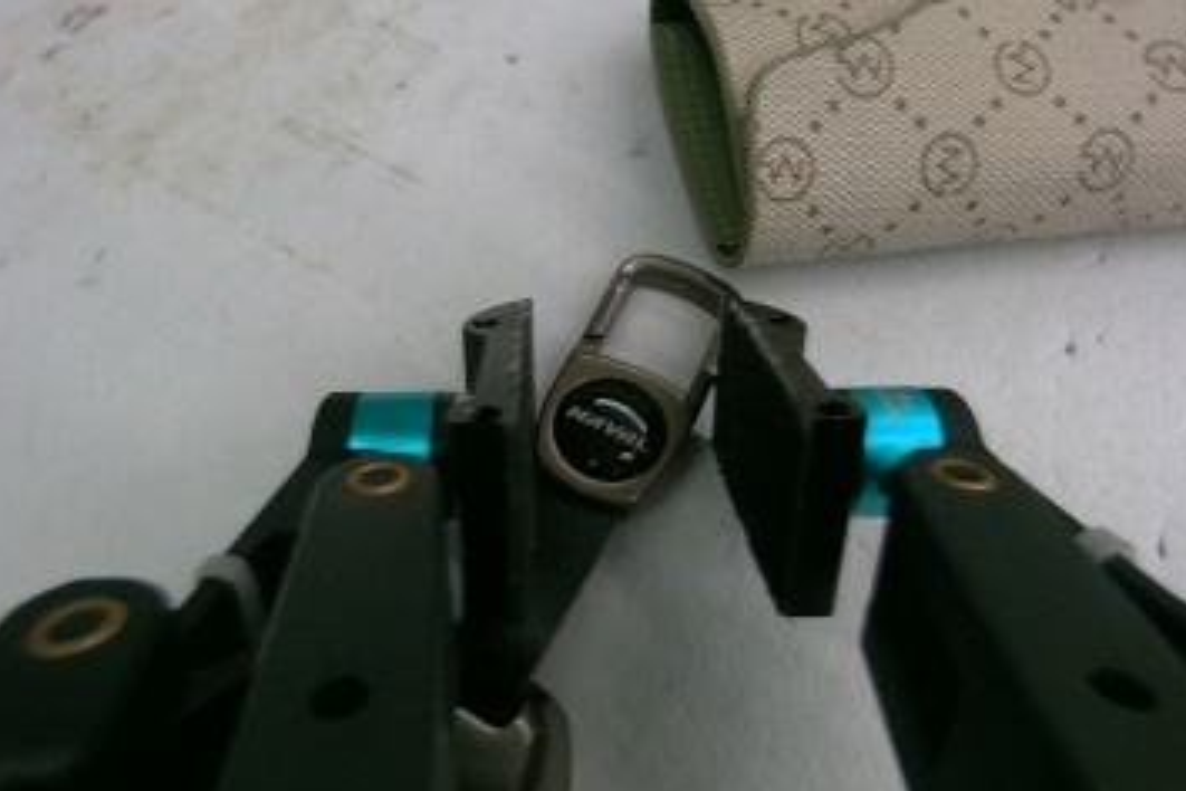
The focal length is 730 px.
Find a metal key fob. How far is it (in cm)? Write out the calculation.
Location: (614, 417)
Edges: (575, 349), (698, 410)
Apparent size = √((698 − 575)² + (410 − 349)²) = 137 px
True size ≈ 1.9 cm
Depth = focal length × true size / apparent size = 730 × 1.9 / 137 = 10.1 cm
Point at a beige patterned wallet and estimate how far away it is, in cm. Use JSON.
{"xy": [892, 125], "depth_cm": 10.0}
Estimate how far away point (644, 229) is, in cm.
12.5
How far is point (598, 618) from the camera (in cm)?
10.1
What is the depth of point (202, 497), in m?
0.104
